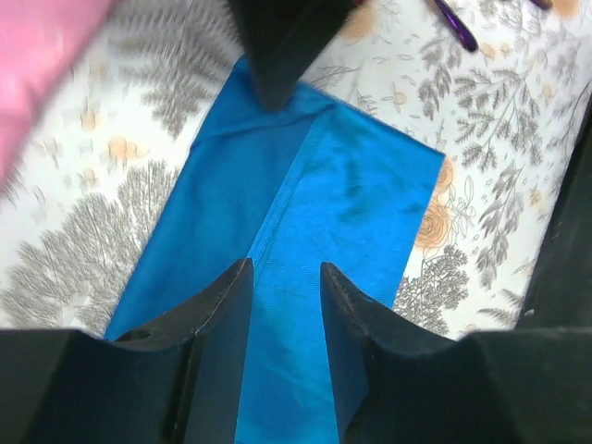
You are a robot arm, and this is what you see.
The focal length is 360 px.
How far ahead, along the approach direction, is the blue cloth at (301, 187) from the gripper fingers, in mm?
approx. 102 mm
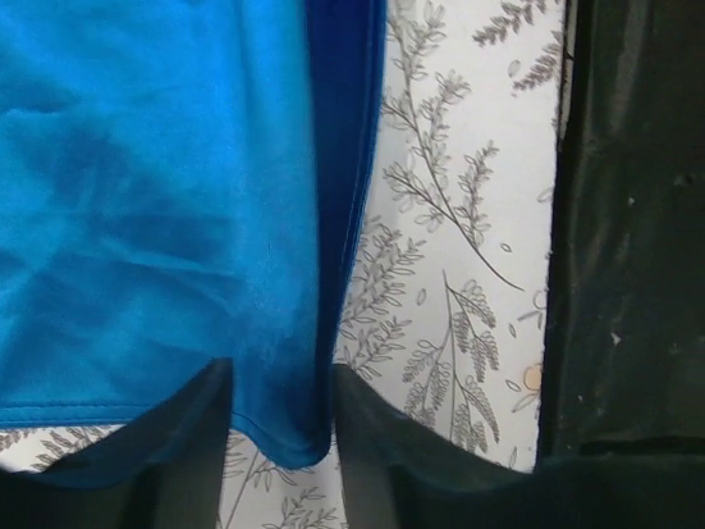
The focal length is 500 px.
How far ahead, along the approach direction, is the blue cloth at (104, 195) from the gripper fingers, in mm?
approx. 48 mm
